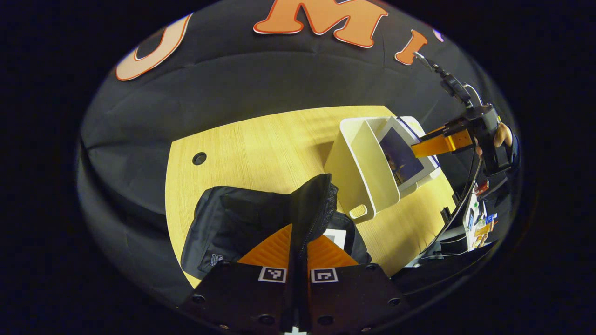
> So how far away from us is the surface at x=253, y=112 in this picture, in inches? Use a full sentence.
Along the camera's viewing axis, the surface at x=253, y=112 is 20.2 in out.
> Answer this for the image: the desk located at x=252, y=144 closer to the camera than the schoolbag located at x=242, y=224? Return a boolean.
false
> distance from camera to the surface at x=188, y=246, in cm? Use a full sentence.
The camera sees the surface at x=188, y=246 at a depth of 22.7 cm.
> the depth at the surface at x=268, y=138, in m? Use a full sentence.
The depth of the surface at x=268, y=138 is 0.504 m.
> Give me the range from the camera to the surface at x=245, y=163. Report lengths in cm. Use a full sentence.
In camera coordinates, the surface at x=245, y=163 has a depth of 44.8 cm.
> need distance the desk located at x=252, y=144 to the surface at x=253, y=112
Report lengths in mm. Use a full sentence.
The desk located at x=252, y=144 and the surface at x=253, y=112 are 154 mm apart.
